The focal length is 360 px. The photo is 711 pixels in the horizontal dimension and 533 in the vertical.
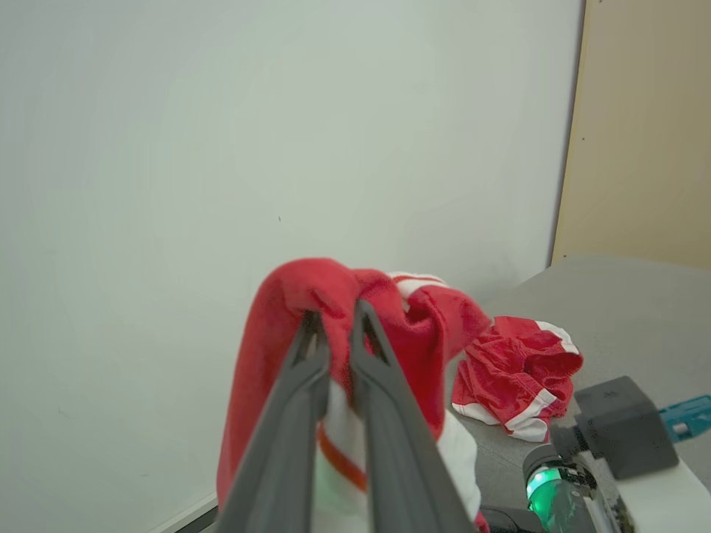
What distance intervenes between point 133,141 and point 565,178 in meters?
1.498

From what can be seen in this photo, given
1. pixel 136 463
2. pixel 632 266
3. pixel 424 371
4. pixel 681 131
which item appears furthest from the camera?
pixel 681 131

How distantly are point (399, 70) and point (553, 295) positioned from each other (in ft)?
2.046

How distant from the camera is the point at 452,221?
1.106 meters

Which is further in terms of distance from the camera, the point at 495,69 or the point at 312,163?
the point at 495,69

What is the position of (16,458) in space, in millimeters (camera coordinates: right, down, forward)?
(-492, 279, 456)

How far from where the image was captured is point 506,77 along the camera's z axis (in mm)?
1145

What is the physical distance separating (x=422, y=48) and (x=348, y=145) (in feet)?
1.055

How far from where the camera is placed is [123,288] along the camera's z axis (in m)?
0.524

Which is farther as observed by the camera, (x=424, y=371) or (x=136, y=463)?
(x=136, y=463)

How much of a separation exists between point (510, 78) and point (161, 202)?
3.635 feet

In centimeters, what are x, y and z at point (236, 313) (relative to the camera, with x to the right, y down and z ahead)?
(-22.5, 9.0, 66.7)

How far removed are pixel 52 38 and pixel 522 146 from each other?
4.306 ft

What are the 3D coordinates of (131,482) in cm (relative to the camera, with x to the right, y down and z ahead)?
(-39.4, 38.2, 58.0)

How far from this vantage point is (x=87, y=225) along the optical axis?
18.90 inches

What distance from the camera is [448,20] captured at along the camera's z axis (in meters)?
0.913

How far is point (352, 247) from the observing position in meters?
0.842

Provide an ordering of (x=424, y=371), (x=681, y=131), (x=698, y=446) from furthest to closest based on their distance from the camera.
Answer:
(x=681, y=131)
(x=698, y=446)
(x=424, y=371)

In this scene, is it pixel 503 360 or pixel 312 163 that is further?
pixel 312 163

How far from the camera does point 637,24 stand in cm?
117.3

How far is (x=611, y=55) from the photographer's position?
1.241 m

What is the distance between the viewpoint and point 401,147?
2.916ft

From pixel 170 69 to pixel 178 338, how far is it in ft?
1.396
